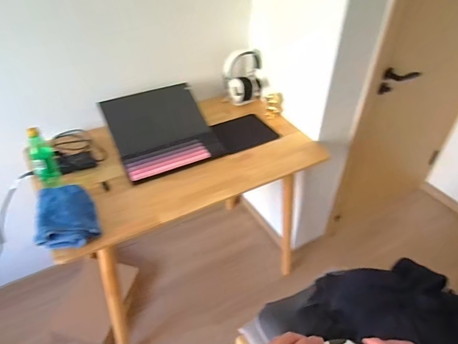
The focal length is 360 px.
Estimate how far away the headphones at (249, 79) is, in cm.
163.8
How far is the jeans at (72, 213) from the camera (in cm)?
106.3
